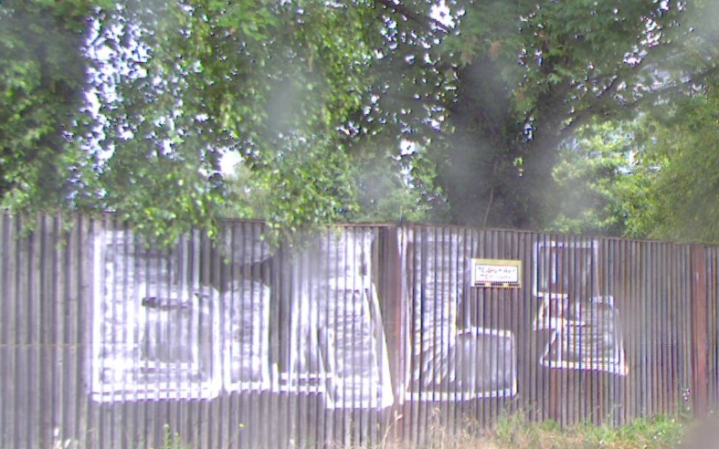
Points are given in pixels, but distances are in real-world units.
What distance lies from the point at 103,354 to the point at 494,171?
449 centimetres

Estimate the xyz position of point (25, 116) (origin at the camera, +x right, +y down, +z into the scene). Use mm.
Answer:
(-2271, -702, 6681)

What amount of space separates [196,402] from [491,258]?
116 inches

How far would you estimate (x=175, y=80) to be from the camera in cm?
643

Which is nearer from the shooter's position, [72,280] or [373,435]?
[72,280]

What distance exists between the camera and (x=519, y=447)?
7901mm

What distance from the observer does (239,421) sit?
7.34m

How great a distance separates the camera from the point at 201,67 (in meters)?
6.45

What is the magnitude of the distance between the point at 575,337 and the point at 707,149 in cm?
462

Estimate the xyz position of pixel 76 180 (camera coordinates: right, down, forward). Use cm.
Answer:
(-204, -29, 699)

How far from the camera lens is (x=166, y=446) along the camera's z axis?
21.5ft

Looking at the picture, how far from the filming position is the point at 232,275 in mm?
7382

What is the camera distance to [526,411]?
8526 mm

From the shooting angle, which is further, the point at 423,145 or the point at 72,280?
the point at 423,145

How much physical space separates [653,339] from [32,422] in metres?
6.15

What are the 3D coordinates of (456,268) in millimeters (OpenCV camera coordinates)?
(902, 394, 8255)

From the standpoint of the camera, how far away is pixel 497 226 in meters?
8.52

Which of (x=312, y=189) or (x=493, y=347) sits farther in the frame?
(x=493, y=347)

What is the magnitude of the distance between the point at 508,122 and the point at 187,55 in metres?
4.37

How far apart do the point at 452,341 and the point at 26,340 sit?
11.5ft

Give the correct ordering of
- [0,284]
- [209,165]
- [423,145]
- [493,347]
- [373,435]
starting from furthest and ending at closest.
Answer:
[423,145] → [493,347] → [373,435] → [209,165] → [0,284]

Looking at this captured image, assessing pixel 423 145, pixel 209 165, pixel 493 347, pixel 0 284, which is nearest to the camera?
pixel 0 284

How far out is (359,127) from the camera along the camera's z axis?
10986 mm
